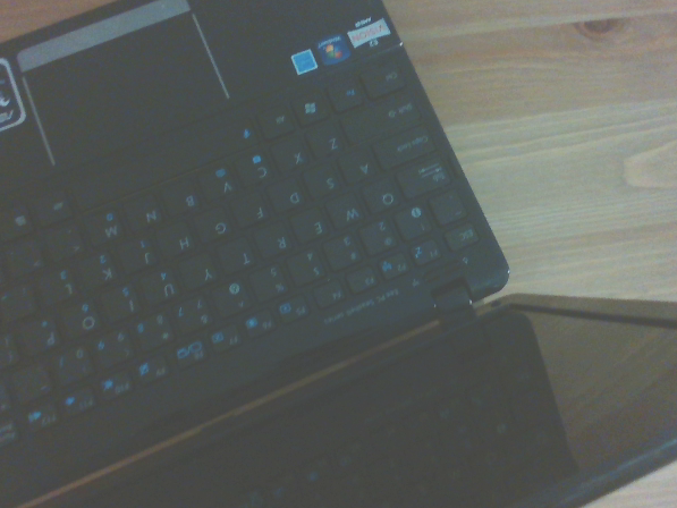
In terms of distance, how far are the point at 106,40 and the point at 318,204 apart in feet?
0.438

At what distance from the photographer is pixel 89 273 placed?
0.308m

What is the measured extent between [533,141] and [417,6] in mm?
93

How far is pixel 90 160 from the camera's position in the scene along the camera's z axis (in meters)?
0.319

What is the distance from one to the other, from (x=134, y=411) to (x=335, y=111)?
16.4 centimetres

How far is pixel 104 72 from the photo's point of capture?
32.9 cm

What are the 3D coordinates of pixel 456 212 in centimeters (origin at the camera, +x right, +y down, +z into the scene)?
(5.5, -1.9, 32.2)

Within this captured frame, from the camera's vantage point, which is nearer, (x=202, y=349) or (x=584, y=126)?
(x=202, y=349)

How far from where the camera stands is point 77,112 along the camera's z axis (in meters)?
0.324

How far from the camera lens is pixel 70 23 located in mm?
344

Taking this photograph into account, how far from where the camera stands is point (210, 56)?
1.092ft

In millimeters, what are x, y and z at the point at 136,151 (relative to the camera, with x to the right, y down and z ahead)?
(-94, -48, 321)

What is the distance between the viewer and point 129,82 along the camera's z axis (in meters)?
0.329

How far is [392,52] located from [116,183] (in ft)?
0.477

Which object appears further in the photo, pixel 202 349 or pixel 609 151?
pixel 609 151

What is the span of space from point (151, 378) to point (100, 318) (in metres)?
0.035

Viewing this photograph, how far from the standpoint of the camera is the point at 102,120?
0.324m

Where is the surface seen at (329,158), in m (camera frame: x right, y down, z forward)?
(-0.004, -0.045, 0.323)

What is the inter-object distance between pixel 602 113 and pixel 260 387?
0.225 meters

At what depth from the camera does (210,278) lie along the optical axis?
0.310 metres
